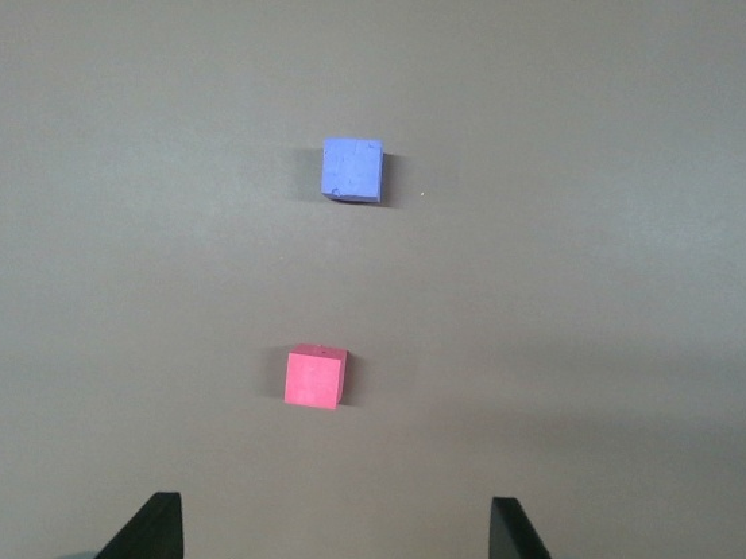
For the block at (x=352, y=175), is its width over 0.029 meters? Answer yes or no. yes
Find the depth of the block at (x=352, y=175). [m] 0.557 meters
